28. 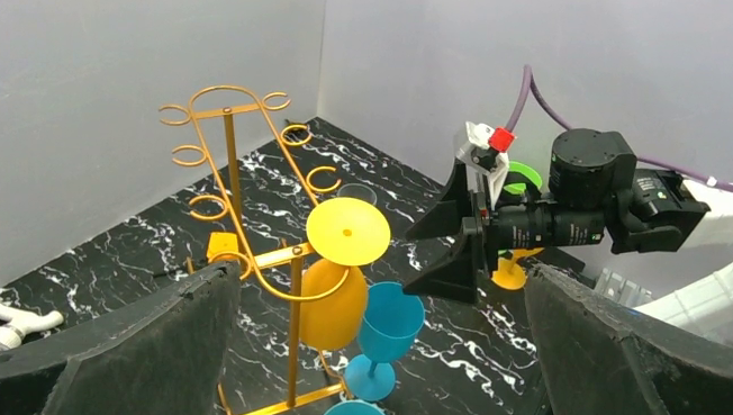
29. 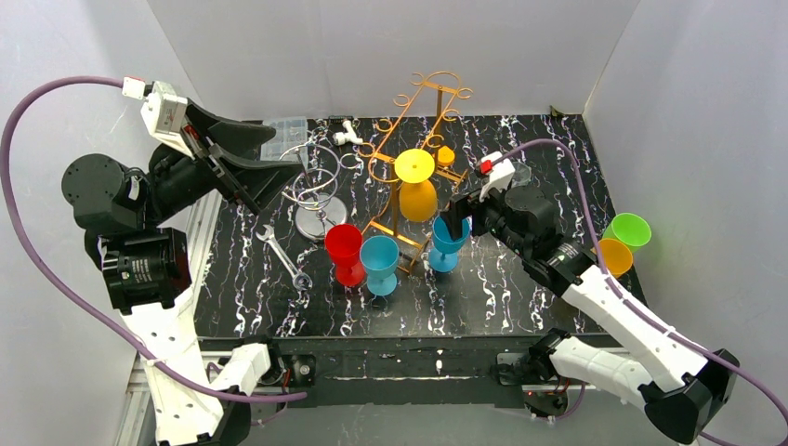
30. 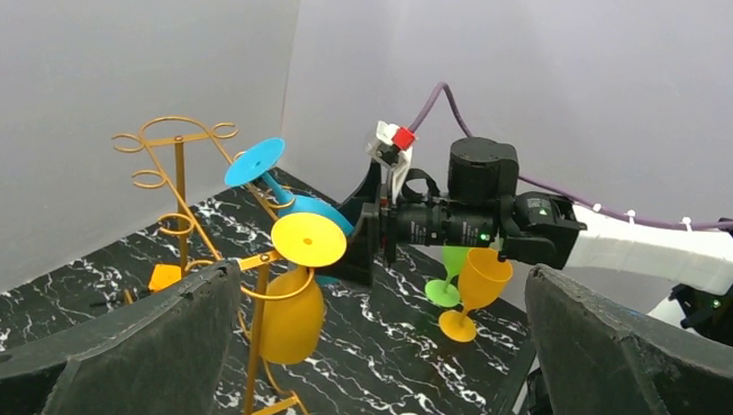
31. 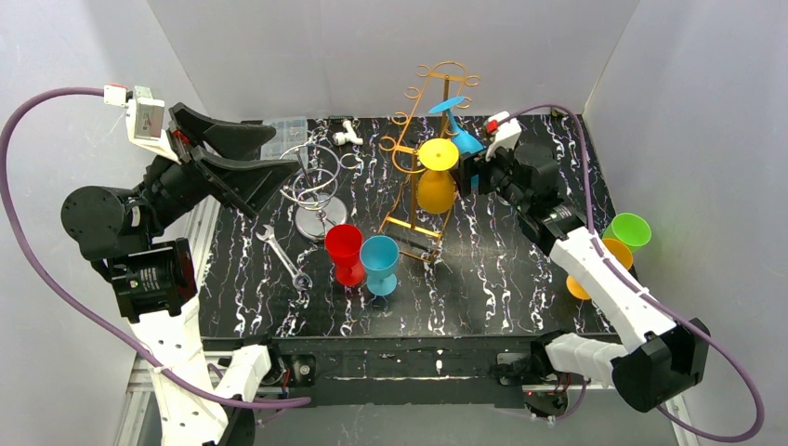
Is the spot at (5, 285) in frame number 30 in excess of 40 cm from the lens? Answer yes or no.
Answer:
yes
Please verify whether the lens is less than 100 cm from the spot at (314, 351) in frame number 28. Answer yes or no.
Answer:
yes
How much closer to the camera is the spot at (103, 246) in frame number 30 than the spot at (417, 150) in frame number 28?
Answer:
19.5 cm
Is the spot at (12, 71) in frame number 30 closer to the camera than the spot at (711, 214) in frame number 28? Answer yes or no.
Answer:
no
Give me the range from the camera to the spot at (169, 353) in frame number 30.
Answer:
~10.5 cm
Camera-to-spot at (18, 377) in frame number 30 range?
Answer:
~6.5 cm
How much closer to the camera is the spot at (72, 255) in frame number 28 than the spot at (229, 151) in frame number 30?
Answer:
27.3 cm
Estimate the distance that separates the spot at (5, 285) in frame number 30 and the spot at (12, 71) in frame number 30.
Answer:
~33.2 cm
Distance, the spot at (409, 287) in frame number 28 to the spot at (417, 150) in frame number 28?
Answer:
~60.7 cm
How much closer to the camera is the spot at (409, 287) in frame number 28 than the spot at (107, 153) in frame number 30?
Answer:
29.4 cm
